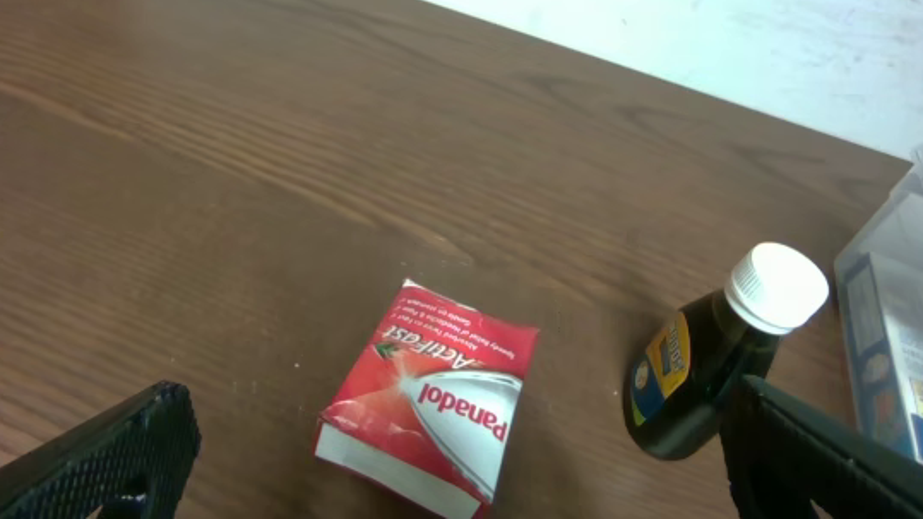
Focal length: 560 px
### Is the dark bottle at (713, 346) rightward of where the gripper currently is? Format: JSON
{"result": true}

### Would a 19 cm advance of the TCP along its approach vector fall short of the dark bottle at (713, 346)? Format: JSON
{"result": false}

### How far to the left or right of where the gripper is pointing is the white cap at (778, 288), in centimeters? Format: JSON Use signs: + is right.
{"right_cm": 12.2}

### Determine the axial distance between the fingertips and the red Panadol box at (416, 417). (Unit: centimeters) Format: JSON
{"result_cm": 8.9}

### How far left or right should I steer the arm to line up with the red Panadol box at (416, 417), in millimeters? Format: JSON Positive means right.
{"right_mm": -11}

